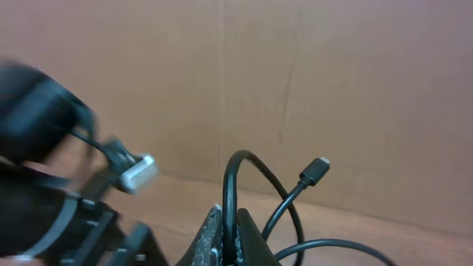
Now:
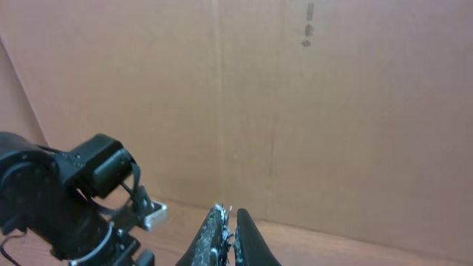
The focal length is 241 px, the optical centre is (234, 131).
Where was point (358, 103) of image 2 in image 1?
[396, 59]
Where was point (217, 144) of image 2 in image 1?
[216, 111]
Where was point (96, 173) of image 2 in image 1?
moved
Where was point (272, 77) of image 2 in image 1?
[288, 26]
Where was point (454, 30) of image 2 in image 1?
out of view
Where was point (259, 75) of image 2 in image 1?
[272, 23]
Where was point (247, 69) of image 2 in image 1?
[256, 14]
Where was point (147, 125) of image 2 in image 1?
[132, 89]
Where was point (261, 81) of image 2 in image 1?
[273, 31]
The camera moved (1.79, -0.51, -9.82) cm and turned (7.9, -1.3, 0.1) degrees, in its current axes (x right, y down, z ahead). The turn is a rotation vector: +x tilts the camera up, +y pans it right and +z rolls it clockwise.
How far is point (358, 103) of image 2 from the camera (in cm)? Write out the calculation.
Match in image 1: (396, 59)
Lens distortion: small
Corrected for the turn = (396, 59) rotated by (-7.9, 1.3, -0.1) degrees = (399, 93)
Disparity in x = 399 − 358 = 41 px
Pixels from centre = 399 − 234 = 165 px
Depth = (focal length × move right − pixels from centre × move ahead) / disparity = (241 × 1.79 − 165 × (-9.82)) / 41 = (431.39 − (-1620.3)) / 41 = 2051.69 / 41 = 50.0 cm
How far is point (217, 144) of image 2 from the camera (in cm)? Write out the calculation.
Match in image 1: (216, 111)
Lens distortion: small
Corrected for the turn = (216, 111) rotated by (-7.9, 1.3, -0.1) degrees = (222, 144)
Disparity in x = 222 − 217 = 5 px, too small to triangulate
Depth by eye ≈ 65.0 cm
